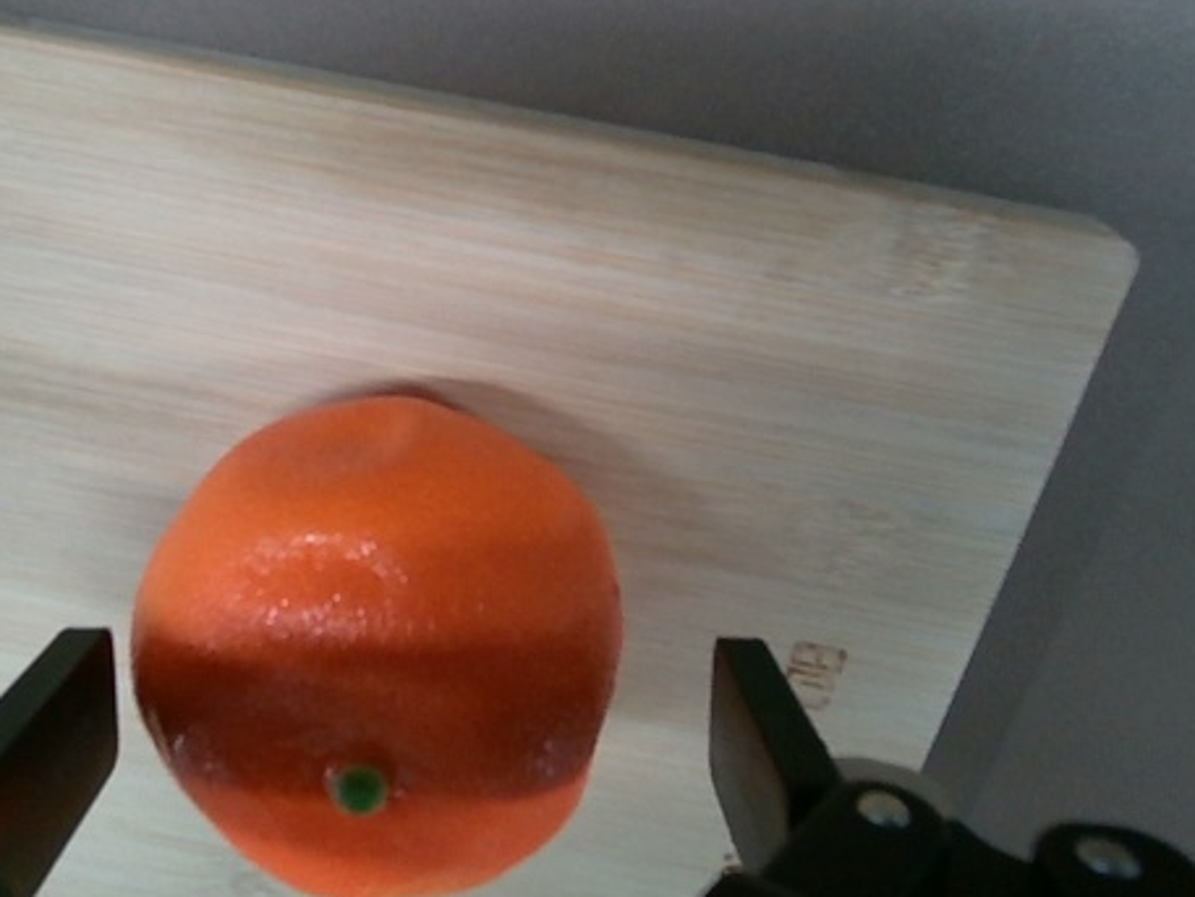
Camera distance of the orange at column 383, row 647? 13.2 cm
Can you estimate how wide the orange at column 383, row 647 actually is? 7.0 cm
